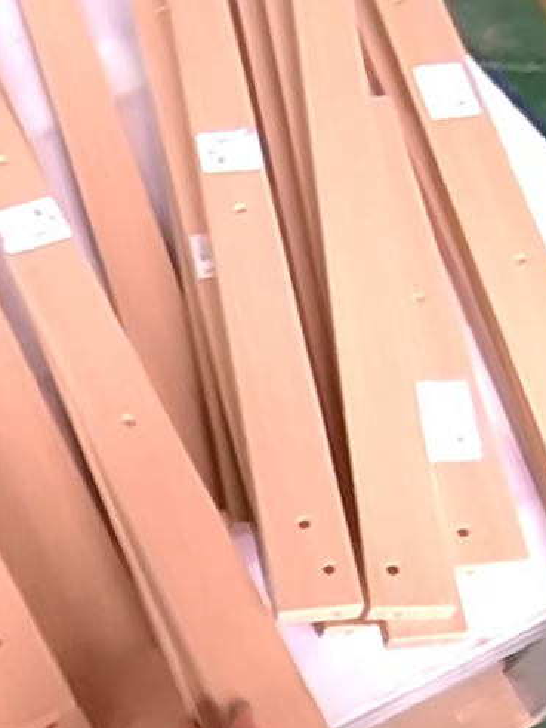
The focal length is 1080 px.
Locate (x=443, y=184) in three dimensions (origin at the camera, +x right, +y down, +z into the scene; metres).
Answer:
(0.129, -0.137, 0.845)

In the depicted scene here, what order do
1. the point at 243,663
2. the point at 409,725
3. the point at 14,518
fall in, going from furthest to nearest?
the point at 409,725, the point at 14,518, the point at 243,663

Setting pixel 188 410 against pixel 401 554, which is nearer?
pixel 401 554

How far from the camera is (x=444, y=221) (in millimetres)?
828

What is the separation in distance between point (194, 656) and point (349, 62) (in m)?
0.479

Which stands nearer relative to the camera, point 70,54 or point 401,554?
point 401,554

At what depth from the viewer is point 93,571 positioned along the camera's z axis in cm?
65.8

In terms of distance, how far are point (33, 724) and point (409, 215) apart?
0.448m

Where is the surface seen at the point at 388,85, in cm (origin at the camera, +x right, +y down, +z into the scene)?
(9.2, -22.4, 89.3)

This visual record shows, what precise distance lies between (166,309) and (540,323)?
0.856 ft

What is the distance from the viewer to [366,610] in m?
0.613

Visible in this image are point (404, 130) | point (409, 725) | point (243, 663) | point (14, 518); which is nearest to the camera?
point (243, 663)

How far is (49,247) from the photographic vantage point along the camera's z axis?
0.747 meters

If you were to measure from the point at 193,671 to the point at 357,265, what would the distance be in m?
0.300

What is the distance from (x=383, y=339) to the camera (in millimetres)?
719

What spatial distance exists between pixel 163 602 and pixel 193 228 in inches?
11.21

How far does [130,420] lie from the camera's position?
66.8 centimetres

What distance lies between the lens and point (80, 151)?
0.856 m

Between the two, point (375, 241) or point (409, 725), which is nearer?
point (375, 241)

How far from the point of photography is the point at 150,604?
623 millimetres

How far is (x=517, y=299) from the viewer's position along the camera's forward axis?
776mm

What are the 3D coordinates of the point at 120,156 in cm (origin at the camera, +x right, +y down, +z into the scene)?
(-12.0, -16.3, 85.4)

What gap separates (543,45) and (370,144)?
4.214 ft
